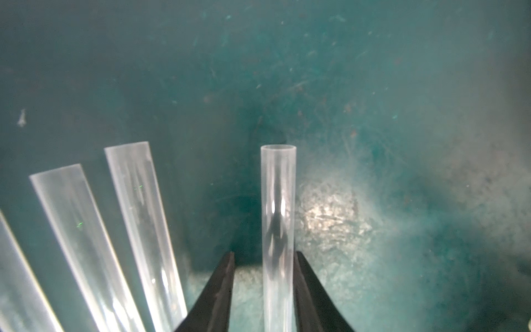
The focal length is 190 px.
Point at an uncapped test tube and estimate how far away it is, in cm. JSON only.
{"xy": [278, 201], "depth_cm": 8.7}
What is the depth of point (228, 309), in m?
0.08
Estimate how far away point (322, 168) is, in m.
0.09
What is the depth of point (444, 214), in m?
0.09
